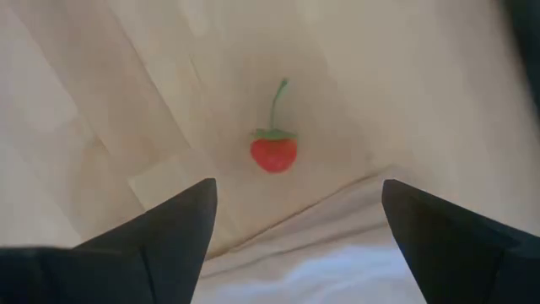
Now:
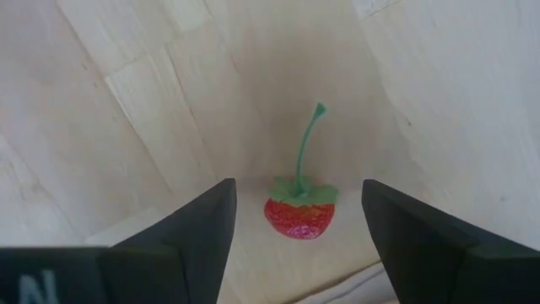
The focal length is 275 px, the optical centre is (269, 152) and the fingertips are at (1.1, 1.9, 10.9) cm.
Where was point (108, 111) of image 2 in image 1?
[146, 88]
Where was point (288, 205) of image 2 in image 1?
[264, 140]
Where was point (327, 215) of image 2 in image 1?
[293, 150]
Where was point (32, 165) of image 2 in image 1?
[95, 127]
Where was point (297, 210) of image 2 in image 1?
[271, 143]
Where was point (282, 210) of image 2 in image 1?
[260, 145]
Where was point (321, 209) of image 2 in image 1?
[288, 143]
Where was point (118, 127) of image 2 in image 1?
[152, 98]
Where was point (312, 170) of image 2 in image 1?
[284, 126]
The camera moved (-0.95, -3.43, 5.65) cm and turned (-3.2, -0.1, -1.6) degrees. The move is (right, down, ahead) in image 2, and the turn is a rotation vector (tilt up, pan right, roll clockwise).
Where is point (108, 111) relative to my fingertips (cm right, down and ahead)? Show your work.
Same point in image 1: (146, 88)
Lens distortion: small
Corrected for the turn = (146, 88) rotated by (3.2, 0.1, 1.6) degrees = (147, 68)
Shift in y = 68 - 111 = -43 px
Pixels from centre = 68 - 152 = -84 px
Depth = (focal length * move down - pixels from centre * move ahead) / shift = (275 * (-3.43) - (-84) * 5.65) / (-43) = (-943.25 - (-474.6)) / (-43) = -468.65 / (-43) = 10.9 cm
Right of the camera = (x - centre x) * depth / focal length = (108 - 269) * 10.9 / 275 = -6.4 cm
Down from the camera = (y - centre y) * depth / focal length = (111 - 152) * 10.9 / 275 = -1.6 cm
Offset = (right, down, depth) - fingertips = (-6.4, -1.6, 10.9) - (1.1, 1.9, 10.9) = (-7.5, -3.5, 0.0) cm
Would the fingertips close on that exact spot? no
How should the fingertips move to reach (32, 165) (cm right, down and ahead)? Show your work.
Same point in image 1: (95, 127)
Lens distortion: small
Corrected for the turn = (95, 127) rotated by (3.2, 0.1, 1.6) degrees = (95, 107)
Shift in x = 95 - 32 = 63 px
Pixels from centre = 95 - 269 = -174 px
Depth = (focal length * move right - pixels from centre * move ahead) / shift = (275 * (-0.95) - (-174) * 5.65) / 63 = (-261.25 - (-983.1)) / 63 = 721.85 / 63 = 11.5 cm
Right of the camera: about -10.1 cm
Down from the camera: about 0.6 cm
Offset = (right, down, depth) - fingertips = (-10.1, 0.6, 11.5) - (1.1, 1.9, 10.9) = (-11.2, -1.3, 0.6) cm
Would the fingertips close on that exact spot? no
